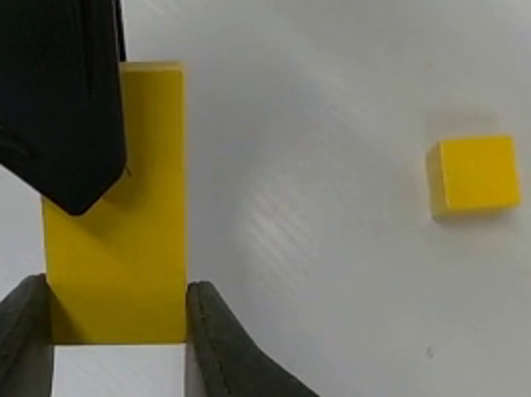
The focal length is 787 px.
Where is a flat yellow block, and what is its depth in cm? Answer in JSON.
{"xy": [120, 204], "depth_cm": 13.5}
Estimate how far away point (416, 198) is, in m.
0.30
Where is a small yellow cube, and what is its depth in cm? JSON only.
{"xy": [475, 174], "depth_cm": 27.1}
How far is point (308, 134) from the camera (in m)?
0.31
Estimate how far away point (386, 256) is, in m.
0.30
